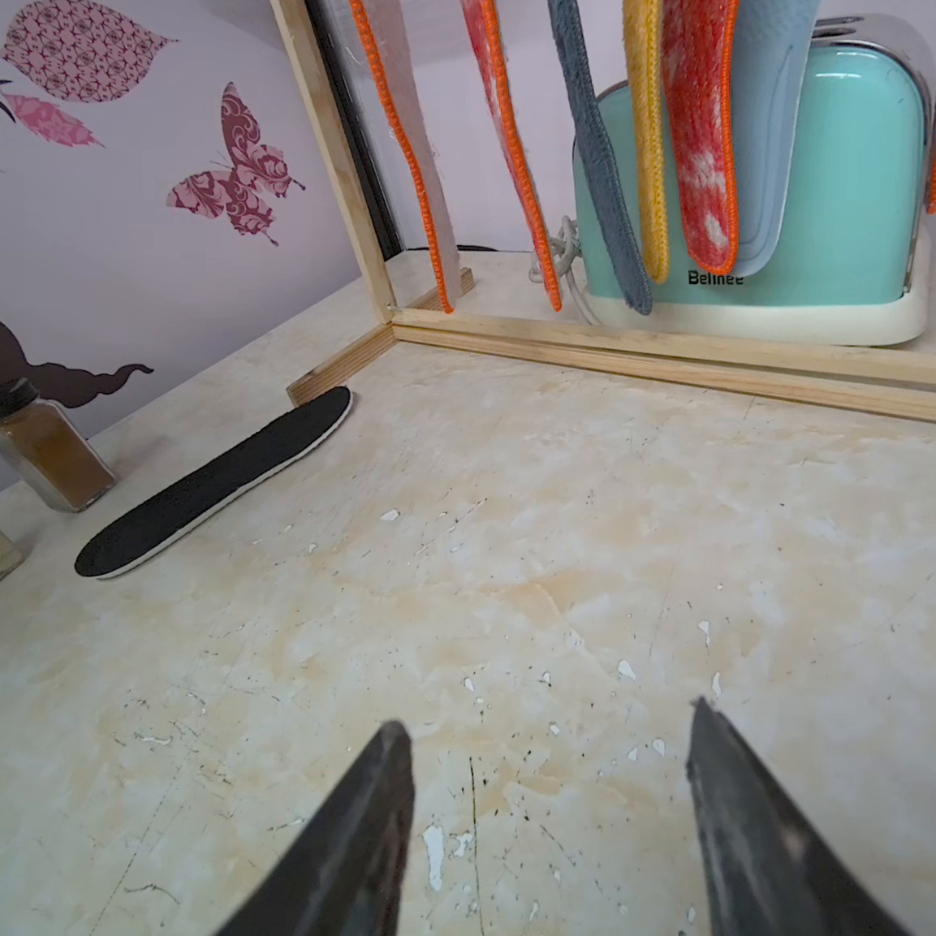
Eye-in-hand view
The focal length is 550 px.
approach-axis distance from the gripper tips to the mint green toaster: 33.2 cm
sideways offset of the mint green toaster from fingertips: 20.2 cm to the right
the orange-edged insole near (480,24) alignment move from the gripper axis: 4.1 cm to the left; 14.1 cm up
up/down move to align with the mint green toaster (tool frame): 0.1 cm up
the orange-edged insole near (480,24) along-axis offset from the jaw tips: 29.4 cm
